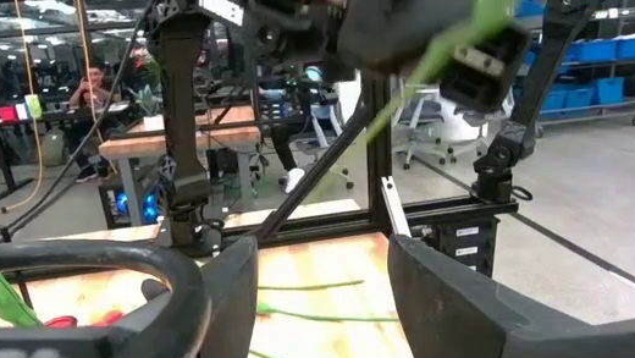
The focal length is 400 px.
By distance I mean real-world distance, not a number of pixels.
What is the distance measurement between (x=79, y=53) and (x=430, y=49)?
453.2cm

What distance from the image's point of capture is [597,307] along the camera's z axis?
6.177 feet

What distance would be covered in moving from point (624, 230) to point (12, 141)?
16.859ft

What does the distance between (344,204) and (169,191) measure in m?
0.387

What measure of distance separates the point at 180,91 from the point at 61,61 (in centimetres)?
413.9

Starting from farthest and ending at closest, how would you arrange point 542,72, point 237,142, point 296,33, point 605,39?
point 605,39 > point 237,142 > point 542,72 > point 296,33

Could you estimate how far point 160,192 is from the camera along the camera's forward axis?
66.3 cm

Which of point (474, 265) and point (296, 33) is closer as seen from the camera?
point (296, 33)

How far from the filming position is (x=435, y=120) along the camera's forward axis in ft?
13.758

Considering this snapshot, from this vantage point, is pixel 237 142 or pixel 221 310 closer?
pixel 221 310

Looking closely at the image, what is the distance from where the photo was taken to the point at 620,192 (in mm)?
3171

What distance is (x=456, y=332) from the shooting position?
0.074 meters

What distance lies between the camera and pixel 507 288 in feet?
0.246

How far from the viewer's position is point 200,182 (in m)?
0.661

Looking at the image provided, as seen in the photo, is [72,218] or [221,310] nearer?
[221,310]

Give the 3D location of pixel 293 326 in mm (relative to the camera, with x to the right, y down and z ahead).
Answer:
(-32, 193, 513)

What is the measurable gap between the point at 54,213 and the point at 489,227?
3430mm

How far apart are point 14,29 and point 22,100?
820 millimetres

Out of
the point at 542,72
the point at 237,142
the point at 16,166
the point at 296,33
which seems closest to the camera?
the point at 296,33

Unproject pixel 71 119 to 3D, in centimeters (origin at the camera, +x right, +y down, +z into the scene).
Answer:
(-226.4, -55.1, 346.9)

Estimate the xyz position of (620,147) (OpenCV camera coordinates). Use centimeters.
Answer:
(316.3, -33.1, 431.8)

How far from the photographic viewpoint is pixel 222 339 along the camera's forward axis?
6.8 cm

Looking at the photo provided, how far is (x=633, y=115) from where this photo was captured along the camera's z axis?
17.573ft
